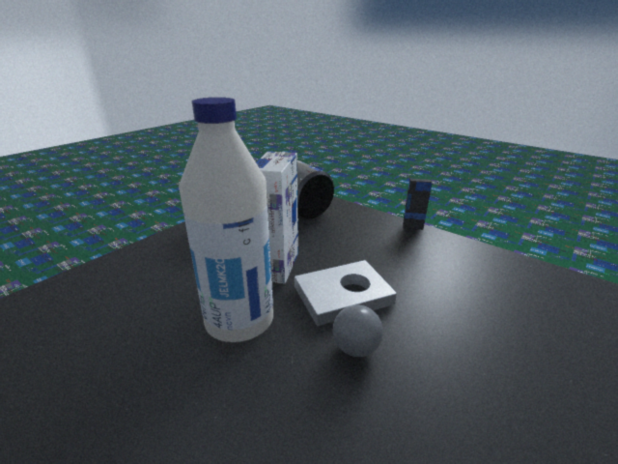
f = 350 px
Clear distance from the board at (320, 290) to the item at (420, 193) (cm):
12.5 centimetres
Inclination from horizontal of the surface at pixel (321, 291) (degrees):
0°
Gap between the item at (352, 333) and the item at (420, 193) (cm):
22.1 centimetres
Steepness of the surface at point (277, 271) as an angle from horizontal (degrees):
90°
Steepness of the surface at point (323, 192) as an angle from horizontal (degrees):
90°
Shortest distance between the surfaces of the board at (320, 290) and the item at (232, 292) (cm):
3.3 centimetres
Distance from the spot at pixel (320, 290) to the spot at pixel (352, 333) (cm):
8.4 centimetres
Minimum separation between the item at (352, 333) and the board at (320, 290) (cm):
1.7 centimetres
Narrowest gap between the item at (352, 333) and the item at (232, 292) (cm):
6.3 centimetres
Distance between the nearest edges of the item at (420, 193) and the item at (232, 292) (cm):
24.1 centimetres
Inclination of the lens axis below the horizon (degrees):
29°
